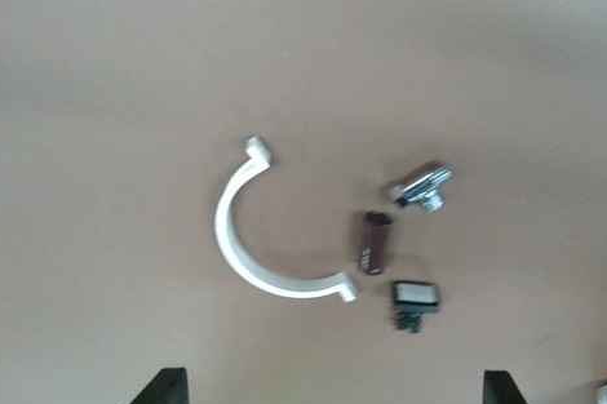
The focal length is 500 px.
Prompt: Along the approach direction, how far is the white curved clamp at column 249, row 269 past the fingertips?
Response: About 0.359 m, forward only.

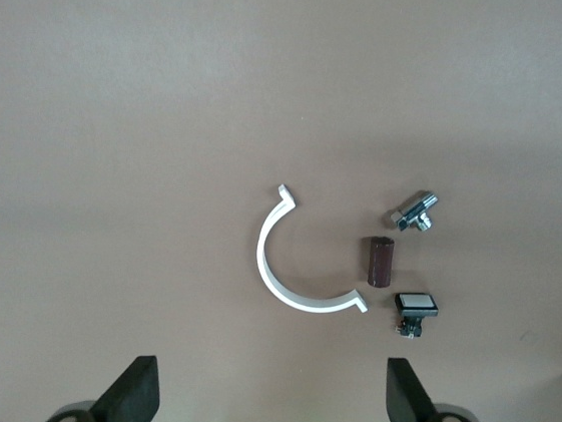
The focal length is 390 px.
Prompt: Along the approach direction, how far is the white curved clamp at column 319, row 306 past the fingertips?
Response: About 0.353 m, forward only.

